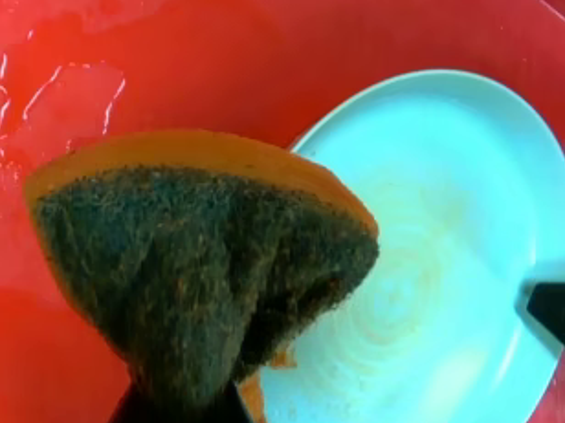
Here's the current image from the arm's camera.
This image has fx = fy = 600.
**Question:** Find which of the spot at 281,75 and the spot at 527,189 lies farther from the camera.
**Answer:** the spot at 527,189

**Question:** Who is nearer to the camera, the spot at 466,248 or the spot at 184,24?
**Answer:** the spot at 184,24

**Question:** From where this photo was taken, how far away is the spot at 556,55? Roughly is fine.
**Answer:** 292 millimetres

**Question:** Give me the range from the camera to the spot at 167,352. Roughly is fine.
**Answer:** 80 millimetres

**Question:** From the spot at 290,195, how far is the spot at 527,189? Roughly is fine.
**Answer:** 224 millimetres

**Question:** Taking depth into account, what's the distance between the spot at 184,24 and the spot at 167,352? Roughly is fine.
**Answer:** 140 millimetres

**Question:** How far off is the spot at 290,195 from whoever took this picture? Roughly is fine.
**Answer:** 86 millimetres

